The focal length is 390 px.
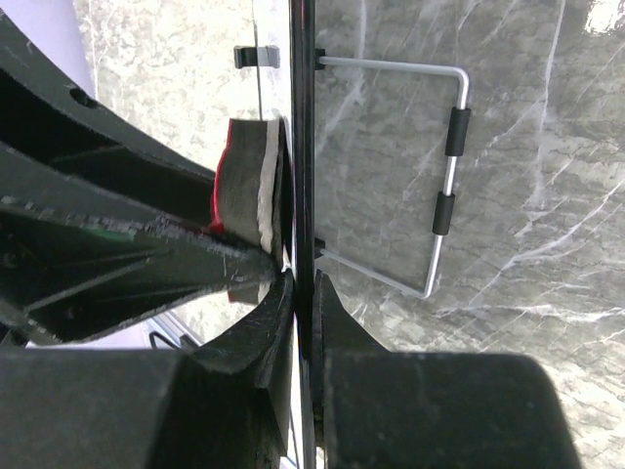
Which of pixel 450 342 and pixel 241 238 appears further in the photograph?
pixel 450 342

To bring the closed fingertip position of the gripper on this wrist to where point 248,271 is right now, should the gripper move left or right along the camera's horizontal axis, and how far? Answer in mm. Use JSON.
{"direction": "left", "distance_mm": 20}

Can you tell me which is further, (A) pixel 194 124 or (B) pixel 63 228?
(A) pixel 194 124

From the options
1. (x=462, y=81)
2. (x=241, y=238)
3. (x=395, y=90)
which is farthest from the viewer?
(x=395, y=90)

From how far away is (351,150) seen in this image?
27.5 cm

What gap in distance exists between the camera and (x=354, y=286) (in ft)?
1.067

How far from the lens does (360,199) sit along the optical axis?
0.286 meters

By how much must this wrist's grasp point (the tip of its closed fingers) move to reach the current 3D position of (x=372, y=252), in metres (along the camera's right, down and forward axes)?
(0.046, -0.003, 0.148)

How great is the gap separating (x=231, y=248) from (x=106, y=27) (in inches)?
18.61

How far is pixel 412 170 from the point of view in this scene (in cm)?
24.7

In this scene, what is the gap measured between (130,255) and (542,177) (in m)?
0.195

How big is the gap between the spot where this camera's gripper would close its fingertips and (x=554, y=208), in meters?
0.140

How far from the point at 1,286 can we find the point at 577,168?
9.30 inches

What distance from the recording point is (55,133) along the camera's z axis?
0.122 metres

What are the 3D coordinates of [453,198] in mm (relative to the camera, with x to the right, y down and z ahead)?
(81, -20, 234)

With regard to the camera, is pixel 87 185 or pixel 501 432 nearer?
pixel 501 432

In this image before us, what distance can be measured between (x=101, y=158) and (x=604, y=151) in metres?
0.212

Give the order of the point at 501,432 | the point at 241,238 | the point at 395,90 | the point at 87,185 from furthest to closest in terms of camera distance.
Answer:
the point at 395,90 → the point at 241,238 → the point at 87,185 → the point at 501,432

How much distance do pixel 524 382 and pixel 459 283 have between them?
236mm

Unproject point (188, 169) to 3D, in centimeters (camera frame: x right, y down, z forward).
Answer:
(-4.7, -2.2, 13.7)

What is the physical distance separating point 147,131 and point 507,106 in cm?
43.0

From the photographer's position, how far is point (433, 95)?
8.68 inches

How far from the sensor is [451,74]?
0.209m

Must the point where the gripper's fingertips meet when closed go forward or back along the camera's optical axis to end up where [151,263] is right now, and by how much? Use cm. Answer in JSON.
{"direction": "back", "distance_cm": 2.2}

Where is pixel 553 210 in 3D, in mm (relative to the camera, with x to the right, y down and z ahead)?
(122, -11, 200)

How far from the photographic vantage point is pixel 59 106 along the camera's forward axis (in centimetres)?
11.8

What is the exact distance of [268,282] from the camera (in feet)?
0.465
